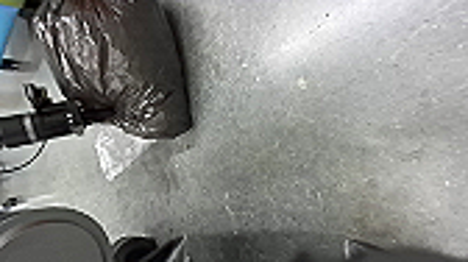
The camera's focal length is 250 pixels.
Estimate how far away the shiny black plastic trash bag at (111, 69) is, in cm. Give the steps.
Actual span ~ 22.8 cm
Edge pixels: (54, 69), (179, 69)
Span in pixels = 179 - 54 = 125 px
Distance = focal length * actual span / span in pixels = 250 * 22.8 / 125 = 45.6 cm
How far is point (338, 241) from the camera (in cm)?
38.4
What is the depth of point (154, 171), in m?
0.657
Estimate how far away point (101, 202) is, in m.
0.860
